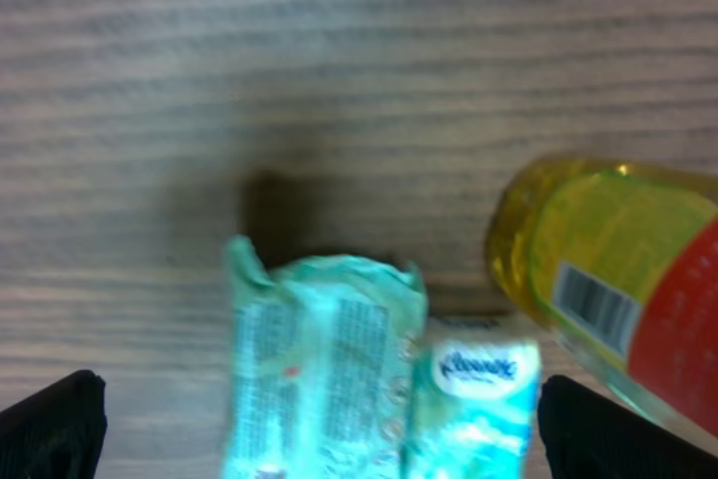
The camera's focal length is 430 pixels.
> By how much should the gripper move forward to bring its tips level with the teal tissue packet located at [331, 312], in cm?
4.7 cm
